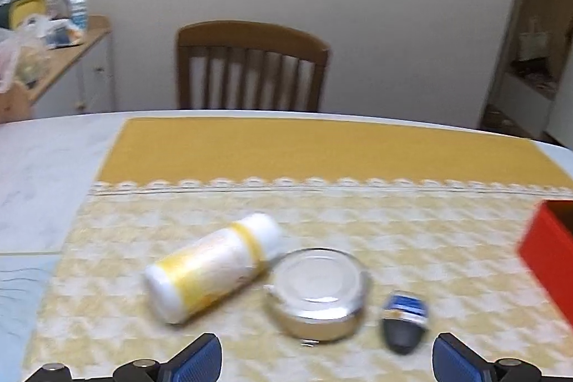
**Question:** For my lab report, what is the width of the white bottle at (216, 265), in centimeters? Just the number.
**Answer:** 4.4

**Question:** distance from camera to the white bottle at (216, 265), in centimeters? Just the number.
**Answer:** 28.7

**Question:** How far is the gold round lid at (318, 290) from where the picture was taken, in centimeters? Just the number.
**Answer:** 29.8

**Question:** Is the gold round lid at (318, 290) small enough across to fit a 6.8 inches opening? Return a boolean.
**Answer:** True

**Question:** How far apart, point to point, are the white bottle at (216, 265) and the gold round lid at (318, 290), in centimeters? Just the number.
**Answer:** 7.5

